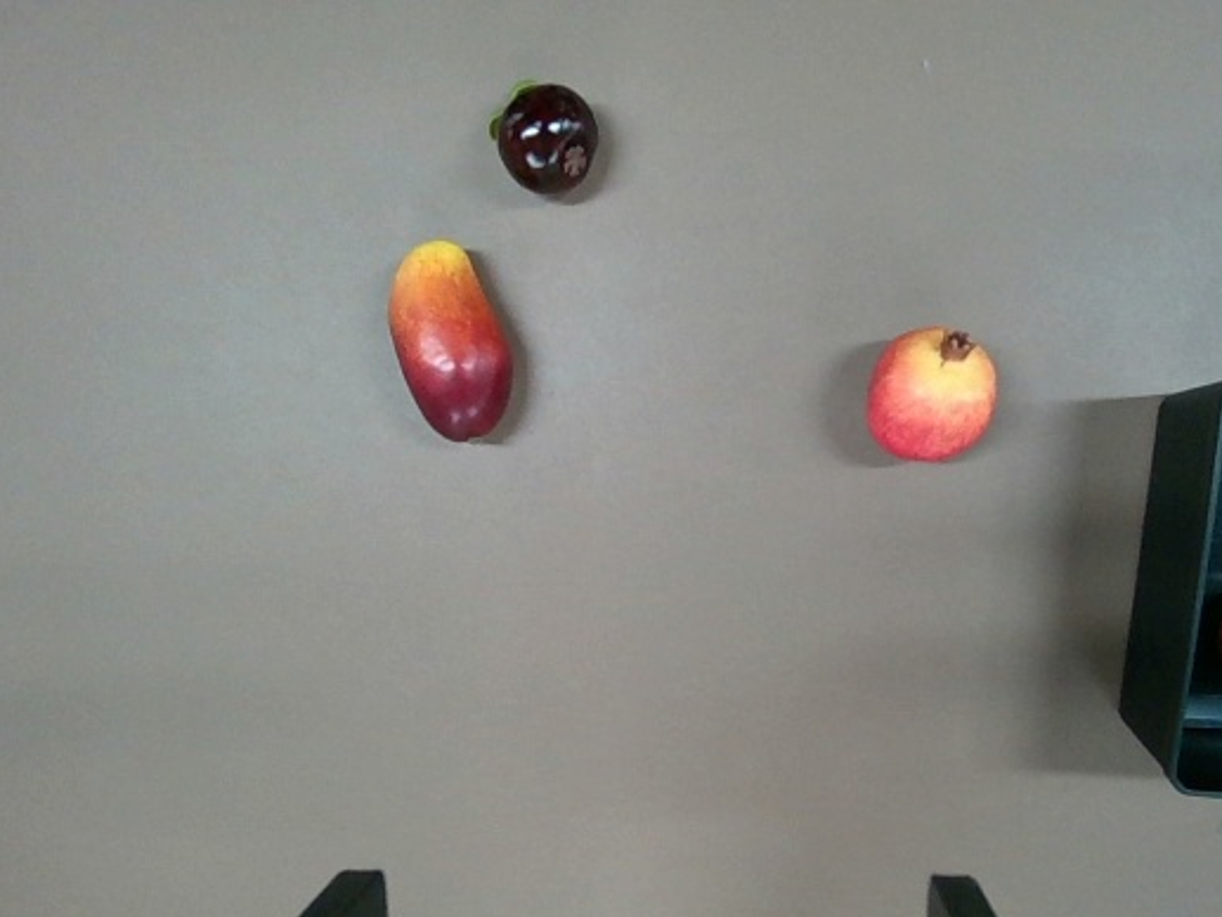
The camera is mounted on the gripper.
width across the dark round fruit: 58mm
the dark round fruit camera range: 534mm
